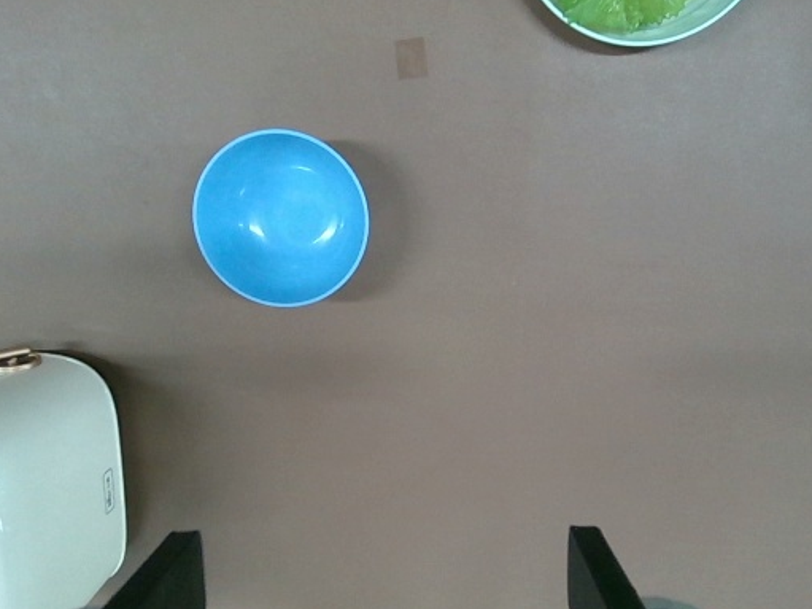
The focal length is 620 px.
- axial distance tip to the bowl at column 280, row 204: 35.6 cm
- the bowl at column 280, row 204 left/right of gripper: left
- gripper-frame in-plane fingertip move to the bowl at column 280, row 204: left 11.2 cm / up 11.7 cm
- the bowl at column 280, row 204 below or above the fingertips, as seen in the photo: above
